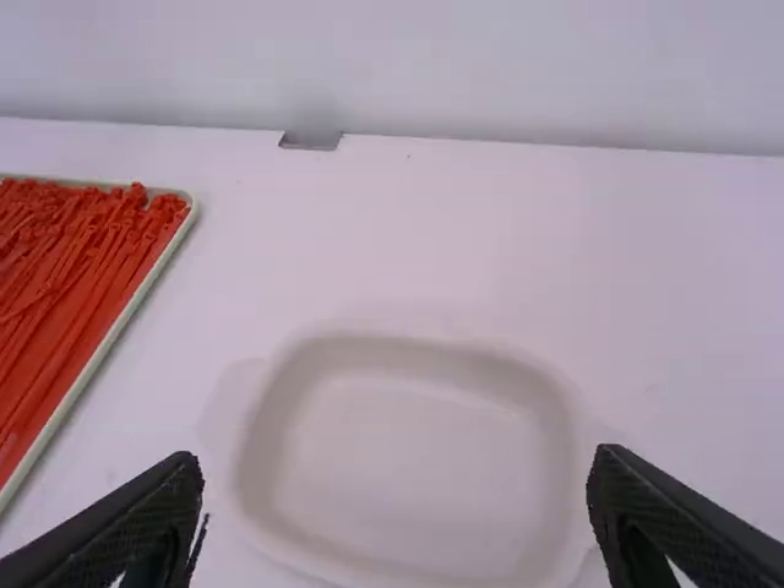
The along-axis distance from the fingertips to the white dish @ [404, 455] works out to 15.2 centimetres.
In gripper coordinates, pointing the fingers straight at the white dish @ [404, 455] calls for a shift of 0.5 centimetres right and 14.0 centimetres down.
